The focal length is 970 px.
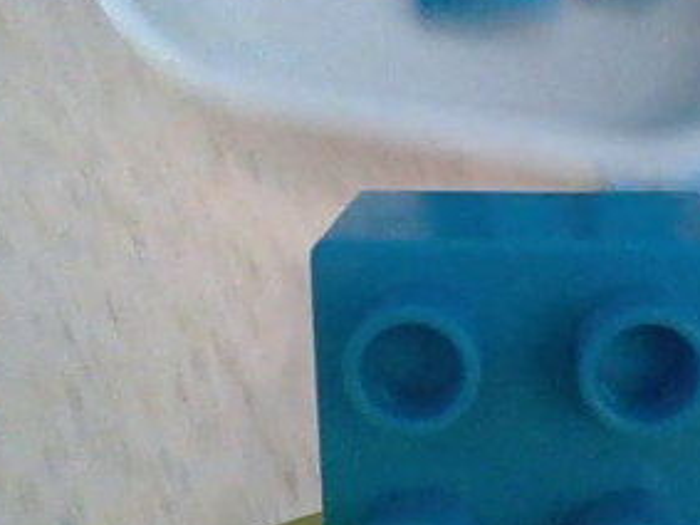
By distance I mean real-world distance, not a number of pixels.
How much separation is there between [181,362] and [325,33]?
9.2 cm

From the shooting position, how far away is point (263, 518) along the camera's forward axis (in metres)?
0.253

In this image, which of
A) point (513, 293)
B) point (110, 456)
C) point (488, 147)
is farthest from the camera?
point (110, 456)

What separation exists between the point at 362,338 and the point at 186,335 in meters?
0.194

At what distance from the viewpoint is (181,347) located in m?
0.254

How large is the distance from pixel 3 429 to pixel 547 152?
152mm

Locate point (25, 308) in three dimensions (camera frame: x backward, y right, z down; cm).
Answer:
(-25.4, -7.8, 1.1)

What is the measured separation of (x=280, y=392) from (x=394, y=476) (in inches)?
7.24

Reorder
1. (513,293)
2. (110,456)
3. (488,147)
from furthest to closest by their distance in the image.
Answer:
(110,456), (488,147), (513,293)

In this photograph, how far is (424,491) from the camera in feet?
0.235

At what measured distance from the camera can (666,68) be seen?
9.95 inches

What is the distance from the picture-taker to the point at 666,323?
0.205ft

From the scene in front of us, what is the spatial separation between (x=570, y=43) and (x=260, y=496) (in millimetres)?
144

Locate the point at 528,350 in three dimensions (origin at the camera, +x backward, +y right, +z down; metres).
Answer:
(-0.068, 0.013, 0.006)

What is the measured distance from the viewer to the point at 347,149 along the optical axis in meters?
0.256

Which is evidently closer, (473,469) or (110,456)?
(473,469)

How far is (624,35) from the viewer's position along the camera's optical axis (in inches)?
10.00

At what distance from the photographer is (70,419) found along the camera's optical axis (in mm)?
253

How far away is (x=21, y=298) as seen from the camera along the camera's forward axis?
0.254 metres

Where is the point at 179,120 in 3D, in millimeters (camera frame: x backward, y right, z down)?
(-256, -43, -37)

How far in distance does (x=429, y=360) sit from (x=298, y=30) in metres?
0.199

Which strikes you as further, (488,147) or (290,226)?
(290,226)
